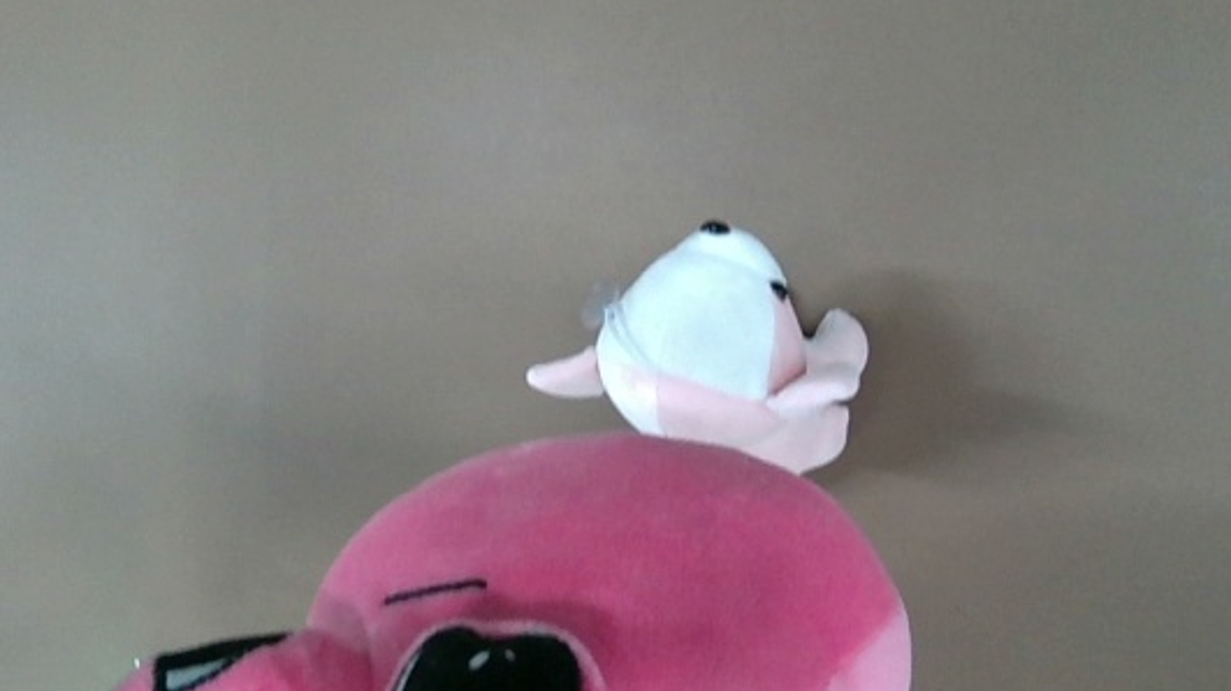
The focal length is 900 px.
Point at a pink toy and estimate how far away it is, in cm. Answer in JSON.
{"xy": [576, 629], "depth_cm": 18.8}
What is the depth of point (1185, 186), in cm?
45.0
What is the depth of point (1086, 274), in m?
0.478
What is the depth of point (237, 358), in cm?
82.2
